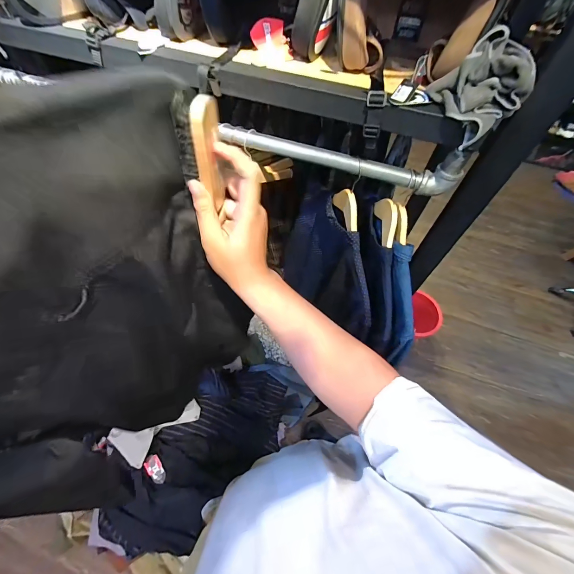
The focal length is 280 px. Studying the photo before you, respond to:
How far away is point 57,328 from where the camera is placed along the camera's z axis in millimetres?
267

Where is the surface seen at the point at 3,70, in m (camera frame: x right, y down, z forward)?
(-0.686, -0.524, 0.676)

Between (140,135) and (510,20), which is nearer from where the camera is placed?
(140,135)

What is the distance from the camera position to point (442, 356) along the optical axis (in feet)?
5.70

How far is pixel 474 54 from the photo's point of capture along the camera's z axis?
37.4cm

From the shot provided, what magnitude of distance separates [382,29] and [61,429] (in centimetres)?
82.2

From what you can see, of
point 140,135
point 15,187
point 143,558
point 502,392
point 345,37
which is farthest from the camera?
point 502,392

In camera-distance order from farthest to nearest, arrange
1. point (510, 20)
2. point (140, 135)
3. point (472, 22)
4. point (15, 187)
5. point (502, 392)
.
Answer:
point (502, 392), point (510, 20), point (472, 22), point (140, 135), point (15, 187)

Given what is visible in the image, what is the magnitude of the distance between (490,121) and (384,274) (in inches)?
11.59

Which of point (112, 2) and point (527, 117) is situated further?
point (112, 2)

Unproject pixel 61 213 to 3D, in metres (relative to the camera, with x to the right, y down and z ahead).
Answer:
(-0.171, -0.056, 0.212)

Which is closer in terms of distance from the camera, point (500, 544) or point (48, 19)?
point (500, 544)

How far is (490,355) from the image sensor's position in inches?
69.55

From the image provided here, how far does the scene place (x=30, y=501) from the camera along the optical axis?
35.3 centimetres

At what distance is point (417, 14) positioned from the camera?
48.3 centimetres

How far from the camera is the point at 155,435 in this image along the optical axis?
1127 millimetres

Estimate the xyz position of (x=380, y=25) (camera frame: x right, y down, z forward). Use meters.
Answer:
(0.168, -0.471, 0.502)

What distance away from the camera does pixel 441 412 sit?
336mm

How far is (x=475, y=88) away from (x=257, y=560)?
0.62 metres

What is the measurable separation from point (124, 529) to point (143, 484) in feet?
0.69

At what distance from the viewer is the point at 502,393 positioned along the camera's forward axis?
166.8 cm

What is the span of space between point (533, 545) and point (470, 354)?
6.081 feet

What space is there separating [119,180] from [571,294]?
2830 millimetres
